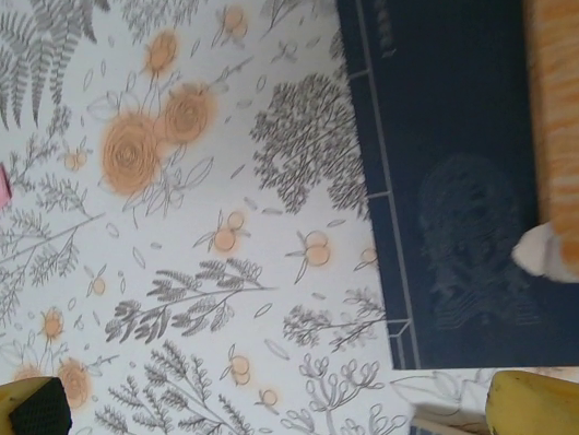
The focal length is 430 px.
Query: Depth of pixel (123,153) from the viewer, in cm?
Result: 23.4
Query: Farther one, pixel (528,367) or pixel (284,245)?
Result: pixel (284,245)
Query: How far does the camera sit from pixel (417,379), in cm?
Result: 16.8
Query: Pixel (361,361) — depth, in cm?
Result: 17.7
